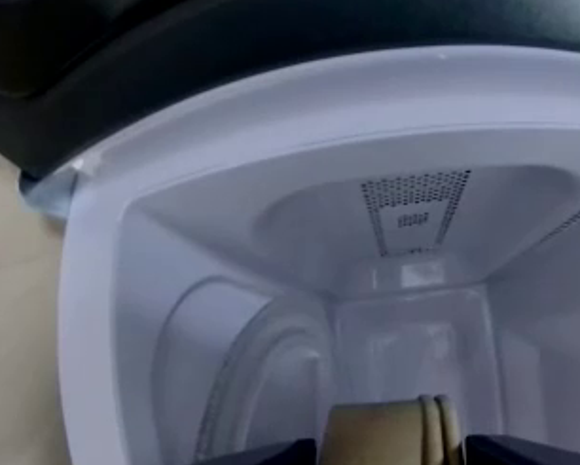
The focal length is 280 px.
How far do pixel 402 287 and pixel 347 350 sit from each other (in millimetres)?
98

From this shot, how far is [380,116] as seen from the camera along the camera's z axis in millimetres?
75

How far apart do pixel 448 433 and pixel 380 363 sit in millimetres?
245

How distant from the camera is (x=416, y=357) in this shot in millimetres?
281

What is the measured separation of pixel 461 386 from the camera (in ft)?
0.805

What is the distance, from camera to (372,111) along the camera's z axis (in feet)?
0.249

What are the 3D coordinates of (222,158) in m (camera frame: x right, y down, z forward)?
(-0.020, -0.022, 0.090)

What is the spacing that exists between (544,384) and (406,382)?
0.154 meters

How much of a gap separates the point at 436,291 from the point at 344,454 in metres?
0.264

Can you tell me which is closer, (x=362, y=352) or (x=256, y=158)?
(x=256, y=158)

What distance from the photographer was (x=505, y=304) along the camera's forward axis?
0.230m

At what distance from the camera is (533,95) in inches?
2.37

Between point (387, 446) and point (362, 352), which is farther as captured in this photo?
point (362, 352)

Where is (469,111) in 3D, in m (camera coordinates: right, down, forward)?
(0.045, -0.036, 0.067)

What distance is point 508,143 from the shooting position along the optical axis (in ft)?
0.228

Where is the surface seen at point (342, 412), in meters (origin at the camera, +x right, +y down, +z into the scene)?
(0.015, 0.065, 0.090)

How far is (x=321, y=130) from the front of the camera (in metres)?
0.081

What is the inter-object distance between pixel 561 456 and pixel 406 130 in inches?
3.82

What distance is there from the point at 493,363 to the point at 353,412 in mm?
261

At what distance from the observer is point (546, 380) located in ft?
0.497

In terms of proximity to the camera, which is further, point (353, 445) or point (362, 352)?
point (362, 352)
